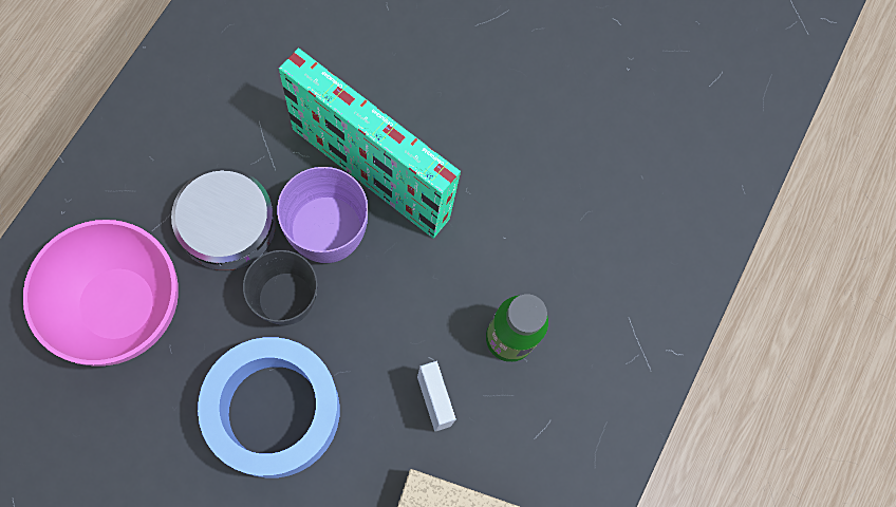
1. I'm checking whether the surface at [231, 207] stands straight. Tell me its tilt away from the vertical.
Approx. 90°
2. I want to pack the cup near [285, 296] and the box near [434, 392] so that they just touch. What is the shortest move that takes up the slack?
Approx. 10.3 centimetres
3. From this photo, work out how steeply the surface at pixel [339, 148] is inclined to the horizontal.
Approx. 90°
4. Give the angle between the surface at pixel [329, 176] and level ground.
Approx. 87°
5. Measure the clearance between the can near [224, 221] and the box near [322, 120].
Approx. 6.3 centimetres
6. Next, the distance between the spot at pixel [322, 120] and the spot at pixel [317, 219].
Approx. 9.9 centimetres
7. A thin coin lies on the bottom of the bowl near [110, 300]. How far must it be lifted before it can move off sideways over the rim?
Approx. 4.8 centimetres
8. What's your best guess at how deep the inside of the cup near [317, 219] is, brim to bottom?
Approx. 5.7 centimetres
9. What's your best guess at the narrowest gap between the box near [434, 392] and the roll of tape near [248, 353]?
Approx. 6.9 centimetres
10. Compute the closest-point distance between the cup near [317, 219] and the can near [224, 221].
Approx. 0.9 centimetres
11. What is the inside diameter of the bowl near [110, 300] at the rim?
Approx. 11.3 centimetres
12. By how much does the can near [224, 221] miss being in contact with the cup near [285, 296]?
Approx. 1.5 centimetres
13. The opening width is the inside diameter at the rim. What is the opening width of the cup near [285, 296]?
Approx. 5.8 centimetres
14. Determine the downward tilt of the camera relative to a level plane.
Approx. 74°
